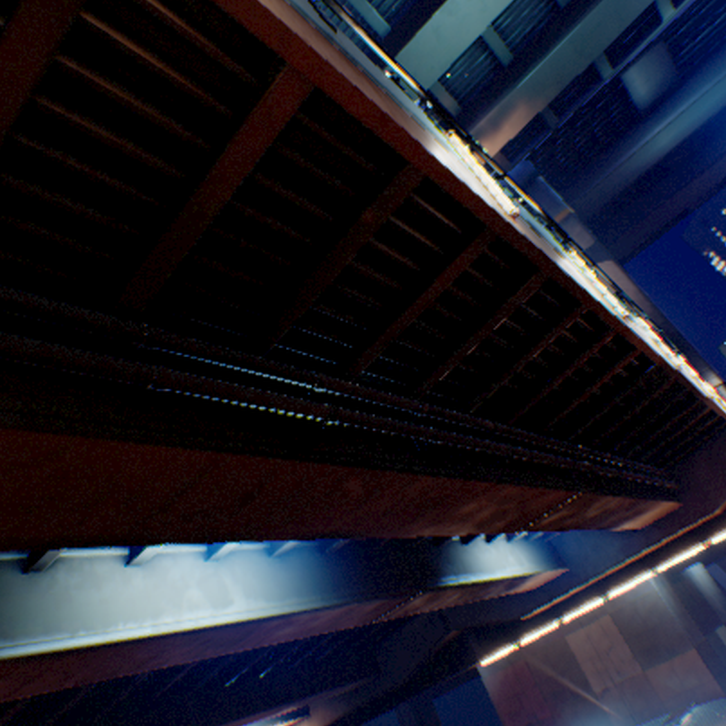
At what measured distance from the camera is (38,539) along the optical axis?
6.14 meters

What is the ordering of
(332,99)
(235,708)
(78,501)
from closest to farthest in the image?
(332,99), (78,501), (235,708)

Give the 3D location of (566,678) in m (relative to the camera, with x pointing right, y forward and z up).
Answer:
(11.59, 33.87, -17.80)

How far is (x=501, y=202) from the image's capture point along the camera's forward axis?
24.8 feet

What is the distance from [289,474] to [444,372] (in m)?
3.47

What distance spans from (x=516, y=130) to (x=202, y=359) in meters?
22.7

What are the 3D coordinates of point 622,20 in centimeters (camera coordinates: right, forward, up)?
(1036, 2228, 1371)

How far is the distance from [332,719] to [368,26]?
32.5 m

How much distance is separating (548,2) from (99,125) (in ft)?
77.3

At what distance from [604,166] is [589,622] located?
25835mm

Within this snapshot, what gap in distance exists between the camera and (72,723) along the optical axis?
61.5 ft

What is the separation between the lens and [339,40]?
20.6 ft

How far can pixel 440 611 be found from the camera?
93.9ft

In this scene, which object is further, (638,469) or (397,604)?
(638,469)

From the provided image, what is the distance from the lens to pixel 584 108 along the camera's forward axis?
29514mm

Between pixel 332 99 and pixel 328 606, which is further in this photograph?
pixel 328 606

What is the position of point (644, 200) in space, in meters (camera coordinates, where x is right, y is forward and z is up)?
(18.26, 36.91, 10.62)

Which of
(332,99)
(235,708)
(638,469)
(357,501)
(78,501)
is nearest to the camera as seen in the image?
(332,99)

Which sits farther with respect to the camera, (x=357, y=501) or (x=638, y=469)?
(x=638, y=469)

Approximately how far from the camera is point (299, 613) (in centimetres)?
1324

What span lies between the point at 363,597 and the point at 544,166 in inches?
1028

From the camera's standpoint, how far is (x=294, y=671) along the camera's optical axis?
25978mm

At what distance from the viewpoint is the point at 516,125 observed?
24.6m
